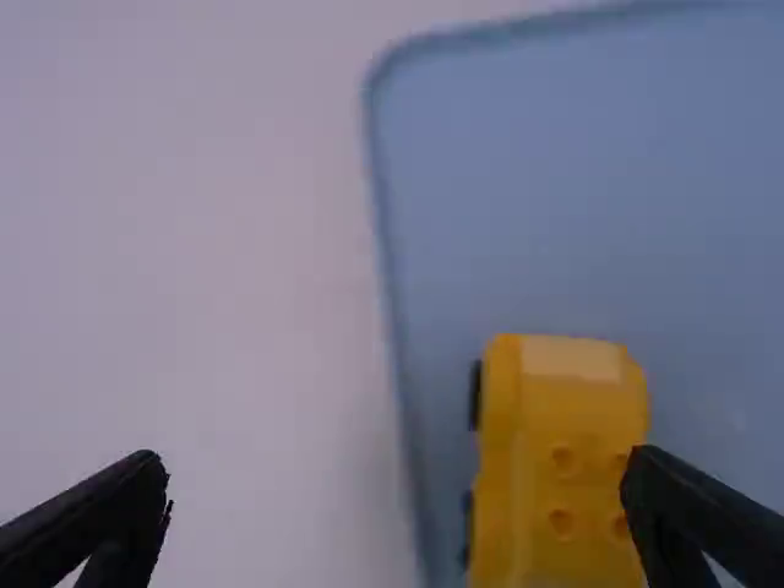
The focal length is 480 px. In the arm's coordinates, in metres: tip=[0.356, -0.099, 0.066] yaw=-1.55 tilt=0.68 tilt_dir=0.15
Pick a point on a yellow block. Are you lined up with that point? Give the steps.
Yellow block: pixel (565, 401)
Where the gripper would land, going straight down: (426, 441)
Gap right in the image ≈ 0.045 m
Gap up in the image ≈ 0.015 m
Image right, in the arm's axes = (cos(yaw), sin(yaw)) = (cos(-1.55), sin(-1.55)) = (0.021, -1.000)
Image up, in the arm's axes = (-sin(yaw), cos(yaw)) = (1.000, 0.021)
Move = gap right · image right + gap up · image up = 0.045 · (0.021, -1.000) + 0.015 · (1.000, 0.021) = (0.016, -0.045) m
Goal = tip + move = (0.356, -0.099) + (0.016, -0.045) = (0.372, -0.144) m
Distance to move = √(0.016² + (-0.045)²) = 0.048 m
Lined up (within 0.02 m)? 0.048 ≥ 0.02, so no
